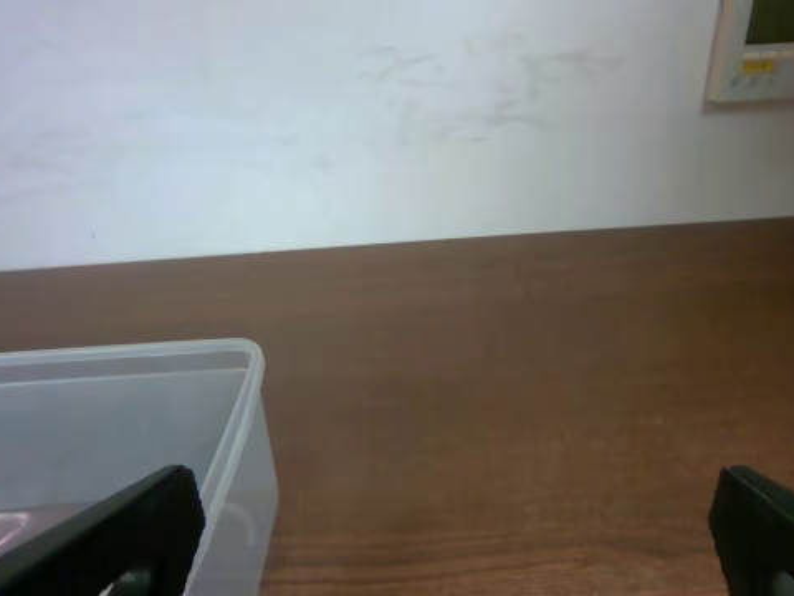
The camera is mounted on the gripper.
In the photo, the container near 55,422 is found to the left of the gripper.
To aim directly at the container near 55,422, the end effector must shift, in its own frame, down.
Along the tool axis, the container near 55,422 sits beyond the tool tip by 0.158 metres.
